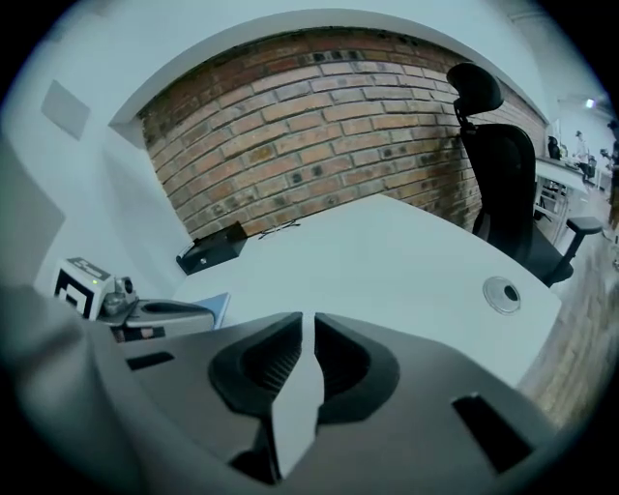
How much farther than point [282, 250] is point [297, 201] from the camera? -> Approximately 0.142m.
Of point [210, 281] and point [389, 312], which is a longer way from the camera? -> Point [210, 281].
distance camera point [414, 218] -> Approximately 0.315m.
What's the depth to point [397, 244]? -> Approximately 0.264m.
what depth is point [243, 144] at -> Approximately 0.413m.
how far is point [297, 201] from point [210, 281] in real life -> Approximately 0.392m.
